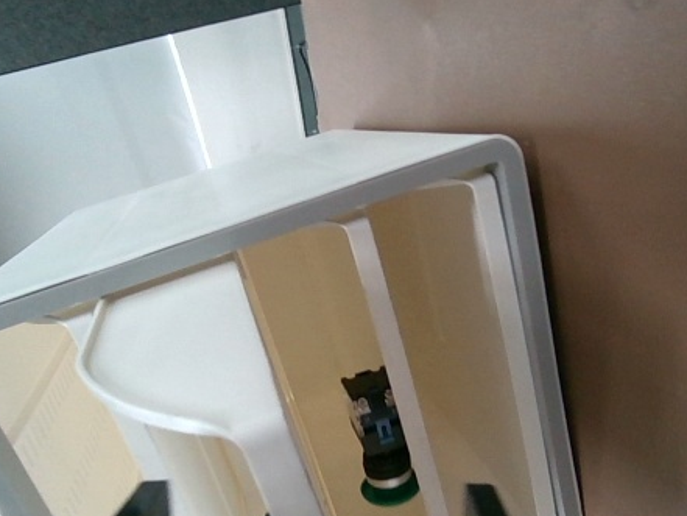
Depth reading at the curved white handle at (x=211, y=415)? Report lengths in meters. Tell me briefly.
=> 0.150m.
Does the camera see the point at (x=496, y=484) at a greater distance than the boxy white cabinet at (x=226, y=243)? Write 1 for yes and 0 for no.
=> 1
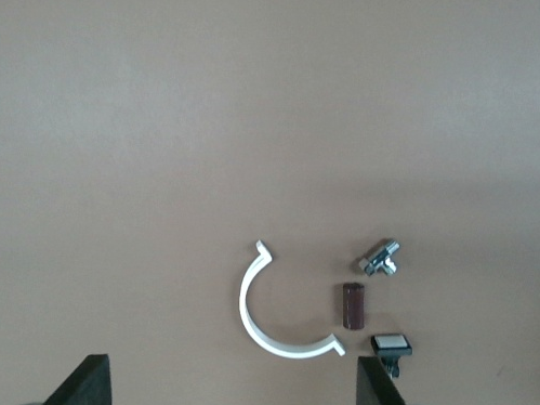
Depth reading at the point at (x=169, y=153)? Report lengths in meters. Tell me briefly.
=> 0.564m.
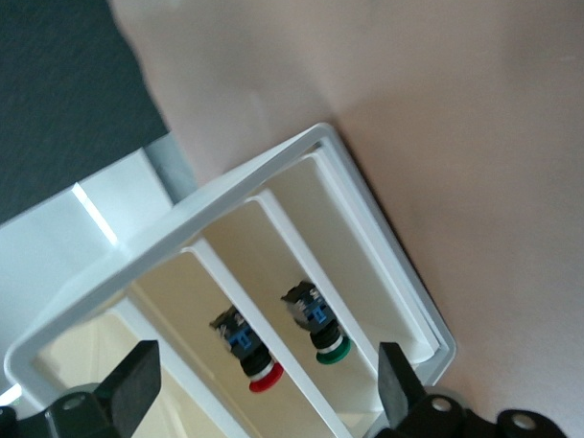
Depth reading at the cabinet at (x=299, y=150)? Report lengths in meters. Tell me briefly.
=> 0.315m.
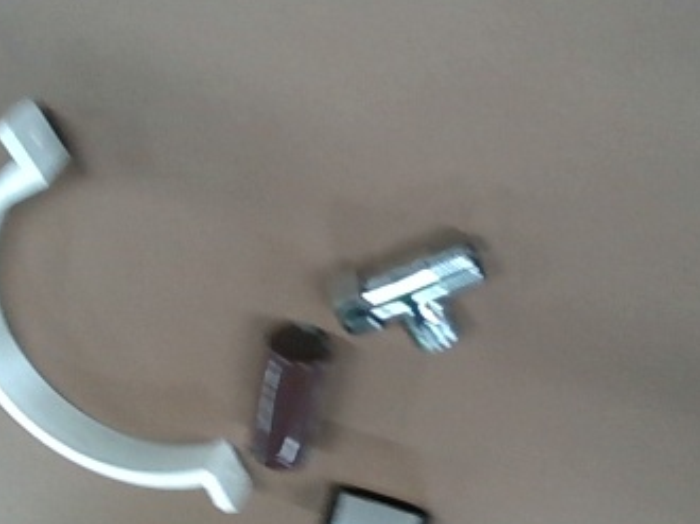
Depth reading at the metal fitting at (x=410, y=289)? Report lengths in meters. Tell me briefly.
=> 0.319m.
